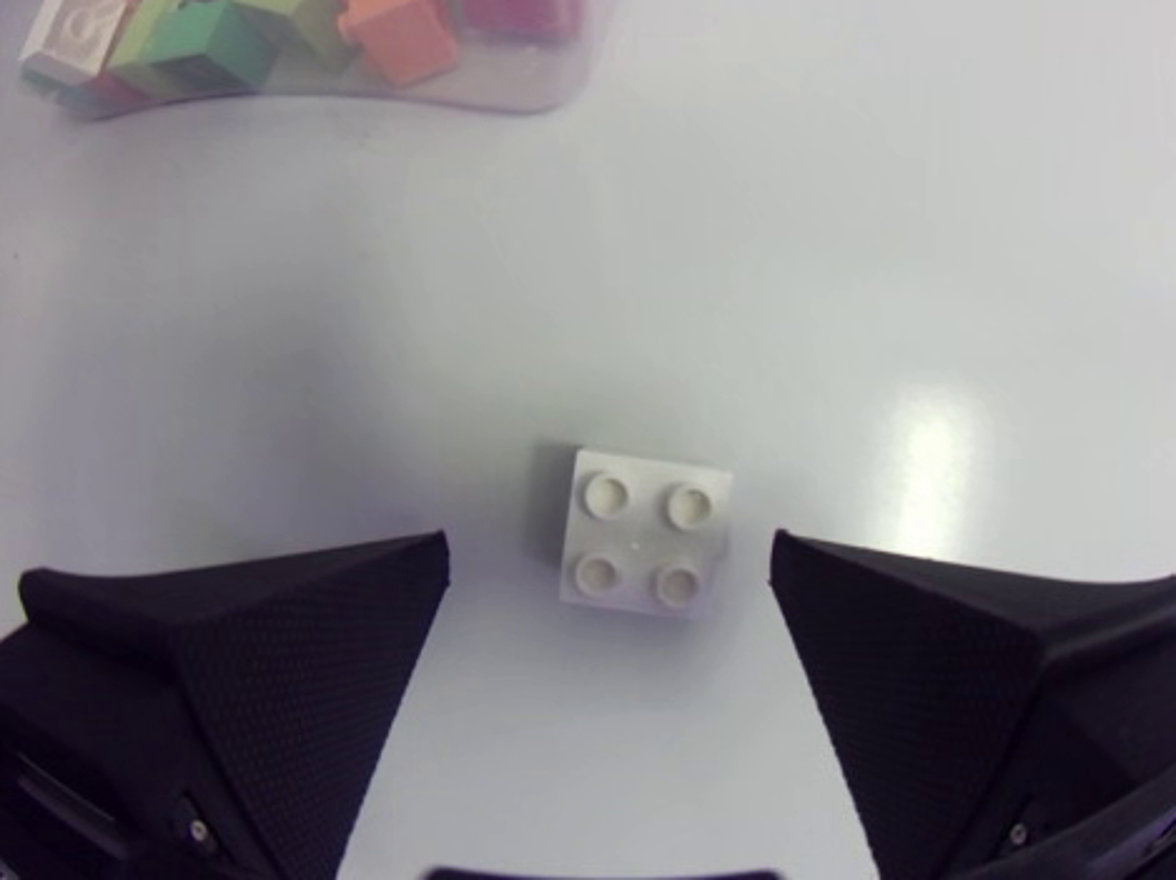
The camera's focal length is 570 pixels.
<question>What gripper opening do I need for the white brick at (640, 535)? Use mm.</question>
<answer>33</answer>
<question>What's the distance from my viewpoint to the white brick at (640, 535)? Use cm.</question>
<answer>11.1</answer>
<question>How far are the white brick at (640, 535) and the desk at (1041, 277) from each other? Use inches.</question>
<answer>5.3</answer>
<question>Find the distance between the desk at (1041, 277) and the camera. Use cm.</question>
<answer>12.8</answer>
